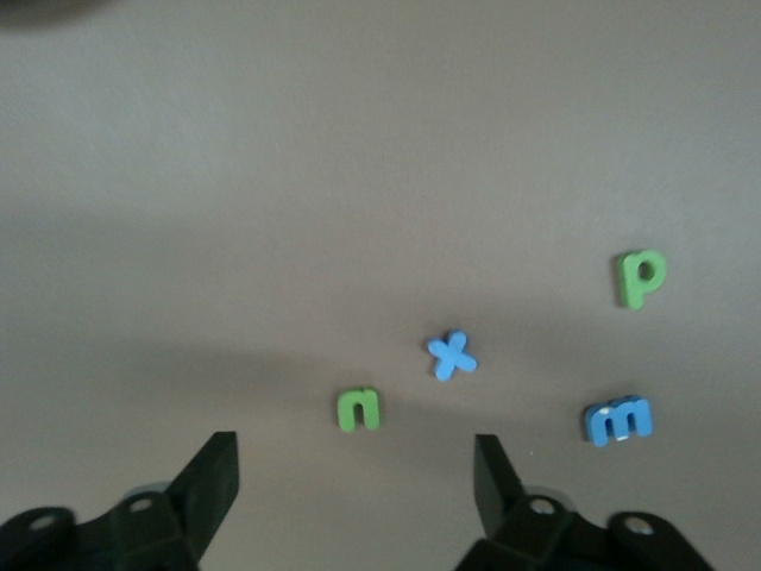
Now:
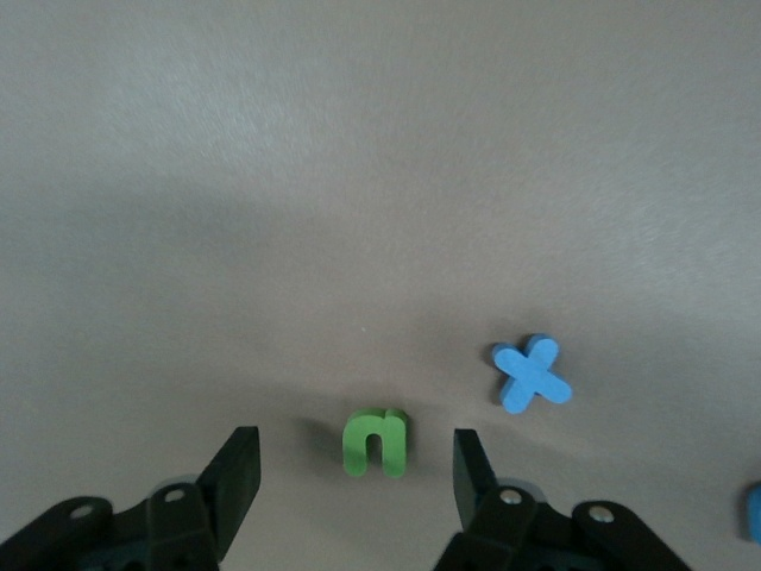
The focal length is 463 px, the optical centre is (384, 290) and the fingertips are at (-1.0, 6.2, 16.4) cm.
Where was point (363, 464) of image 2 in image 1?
[352, 422]
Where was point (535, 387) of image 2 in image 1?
[455, 363]
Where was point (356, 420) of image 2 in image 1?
[344, 395]
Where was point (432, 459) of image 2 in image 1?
[396, 414]
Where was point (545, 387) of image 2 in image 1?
[460, 362]
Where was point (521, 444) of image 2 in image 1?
[450, 399]
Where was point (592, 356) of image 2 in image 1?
[488, 340]
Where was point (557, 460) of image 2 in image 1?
[473, 407]
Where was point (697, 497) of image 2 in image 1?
[558, 419]
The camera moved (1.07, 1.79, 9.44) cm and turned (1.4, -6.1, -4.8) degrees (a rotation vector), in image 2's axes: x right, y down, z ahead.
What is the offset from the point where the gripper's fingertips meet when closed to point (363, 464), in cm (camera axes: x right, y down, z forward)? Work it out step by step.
In image 1: (352, 422)
Lens distortion: small
Without the rotation = (352, 422) rotated by (-1.4, 6.1, 4.8) degrees = (390, 433)
Shift in y = 433 - 464 = -31 px
Pixels from centre = 433 - 290 = 143 px
Depth = (focal length × move down - pixels from centre × move ahead) / shift = (463 × 1.79 - 143 × 9.44) / (-31) = (828.77 - 1349.92) / (-31) = -521.15 / (-31) = 16.8 cm
Right of the camera = (x - centre x) × depth / focal length = (363 - 384) × 16.8 / 463 = -0.8 cm
Down from the camera = (y - centre y) × depth / focal length = (464 - 290) × 16.8 / 463 = 6.3 cm
From the fingertips = (right, down, depth) - fingertips = (-0.8, 6.3, 16.8) - (-1.0, 6.2, 16.4) = (0.2, 0.1, 0.4) cm
Is that point where the fingertips would close? yes
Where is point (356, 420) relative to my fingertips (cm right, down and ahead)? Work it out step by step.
In image 1: (344, 395)
Lens distortion: small
Without the rotation = (344, 395) rotated by (-1.4, 6.1, 4.8) degrees = (384, 405)
Shift in x = 384 - 356 = 28 px
Pixels from centre = 384 - 384 = 0 px
Depth = (focal length × move right - pixels from centre × move ahead) / shift = (463 × 1.07 - 0 × 9.44) / 28 = (495.41 - 0) / 28 = 495.41 / 28 = 17.7 cm
Right of the camera = (x - centre x) × depth / focal length = (356 - 384) × 17.7 / 463 = -1.1 cm
Down from the camera = (y - centre y) × depth / focal length = (420 - 290) × 17.7 / 463 = 5.0 cm
From the fingertips = (right, down, depth) - fingertips = (-1.1, 5.0, 17.7) - (-1.0, 6.2, 16.4) = (-0.1, -1.2, 1.3) cm
Is that point where the fingertips would close? maybe
